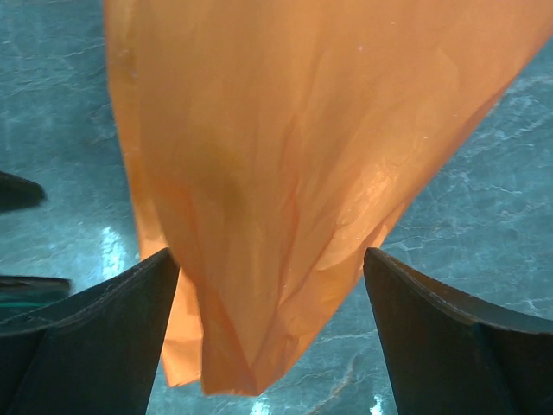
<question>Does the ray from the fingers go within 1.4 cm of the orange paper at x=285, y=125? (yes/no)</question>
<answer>No</answer>
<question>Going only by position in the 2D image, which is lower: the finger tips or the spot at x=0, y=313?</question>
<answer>The spot at x=0, y=313</answer>
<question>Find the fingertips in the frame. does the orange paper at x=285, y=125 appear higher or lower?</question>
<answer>Higher</answer>
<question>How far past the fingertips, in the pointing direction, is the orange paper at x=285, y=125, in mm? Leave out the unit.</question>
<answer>129</answer>
